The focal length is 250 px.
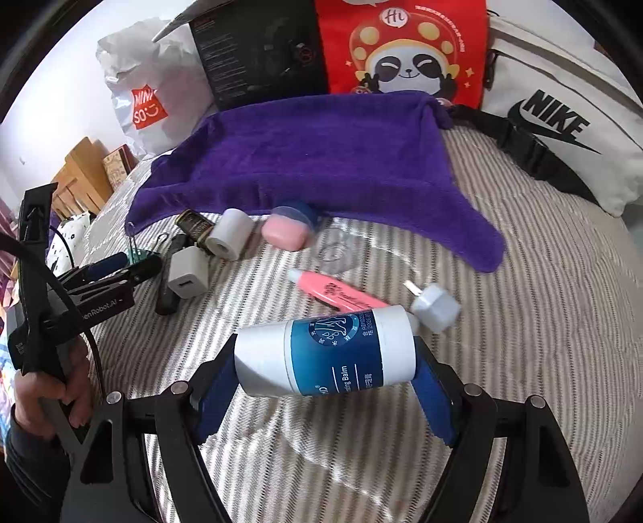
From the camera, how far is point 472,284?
5.75 inches

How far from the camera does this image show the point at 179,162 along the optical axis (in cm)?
26.7

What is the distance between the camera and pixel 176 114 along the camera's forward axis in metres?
0.305

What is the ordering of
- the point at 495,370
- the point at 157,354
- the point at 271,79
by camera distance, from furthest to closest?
the point at 271,79, the point at 157,354, the point at 495,370

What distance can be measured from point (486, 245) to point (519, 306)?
0.050 m

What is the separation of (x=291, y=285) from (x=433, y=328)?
3.77 inches

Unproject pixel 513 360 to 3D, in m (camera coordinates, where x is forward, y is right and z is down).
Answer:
(0.113, 0.116, 0.054)

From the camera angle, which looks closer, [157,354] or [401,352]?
[401,352]

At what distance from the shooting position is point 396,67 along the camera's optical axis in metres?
0.235

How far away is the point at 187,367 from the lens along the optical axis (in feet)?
0.470

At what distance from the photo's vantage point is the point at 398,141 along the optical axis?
238mm

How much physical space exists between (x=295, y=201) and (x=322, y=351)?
0.125 metres

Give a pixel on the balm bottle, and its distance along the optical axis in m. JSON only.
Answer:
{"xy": [328, 355], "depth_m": 0.091}

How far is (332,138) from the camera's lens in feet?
0.847

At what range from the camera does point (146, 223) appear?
0.790 ft

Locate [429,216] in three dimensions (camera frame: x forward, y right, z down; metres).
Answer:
(0.156, 0.070, -0.039)

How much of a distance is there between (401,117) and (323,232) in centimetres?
20.2

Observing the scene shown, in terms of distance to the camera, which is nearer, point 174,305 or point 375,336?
point 375,336
